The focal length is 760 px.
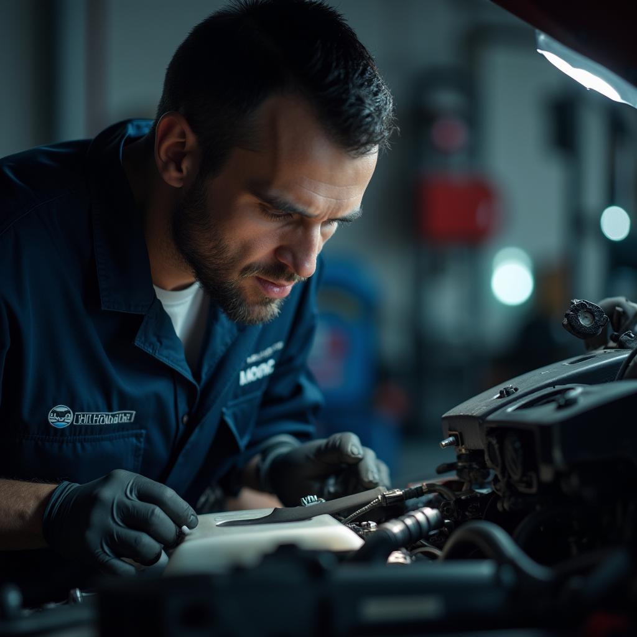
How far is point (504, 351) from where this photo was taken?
195 inches

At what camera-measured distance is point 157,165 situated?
1.18 meters

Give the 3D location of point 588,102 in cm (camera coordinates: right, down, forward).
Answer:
(181, -144, 506)

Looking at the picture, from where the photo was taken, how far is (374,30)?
16.3 feet

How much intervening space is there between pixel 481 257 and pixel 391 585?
4.77 metres

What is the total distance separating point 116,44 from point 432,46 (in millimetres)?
2215

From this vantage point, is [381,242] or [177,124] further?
[381,242]

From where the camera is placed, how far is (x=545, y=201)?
541 cm

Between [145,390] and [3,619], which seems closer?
[3,619]

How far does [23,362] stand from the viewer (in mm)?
1070

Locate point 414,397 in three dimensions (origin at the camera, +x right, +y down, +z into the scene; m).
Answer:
(0.62, 0.51, 4.85)

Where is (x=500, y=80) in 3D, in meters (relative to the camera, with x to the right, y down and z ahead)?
(1.28, -1.67, 5.30)

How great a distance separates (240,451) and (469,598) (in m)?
0.89

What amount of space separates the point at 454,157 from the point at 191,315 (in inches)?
157

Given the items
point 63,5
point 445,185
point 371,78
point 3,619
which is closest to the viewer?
point 3,619

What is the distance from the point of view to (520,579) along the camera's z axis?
543 millimetres

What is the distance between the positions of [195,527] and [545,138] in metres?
4.96

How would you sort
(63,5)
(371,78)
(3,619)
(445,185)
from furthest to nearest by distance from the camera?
(445,185)
(63,5)
(371,78)
(3,619)

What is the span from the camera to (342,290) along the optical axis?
3869 millimetres

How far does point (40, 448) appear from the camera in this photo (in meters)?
1.10

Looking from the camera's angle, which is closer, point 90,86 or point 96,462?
point 96,462

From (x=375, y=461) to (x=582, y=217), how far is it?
2.98 m

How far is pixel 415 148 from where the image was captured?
4957mm
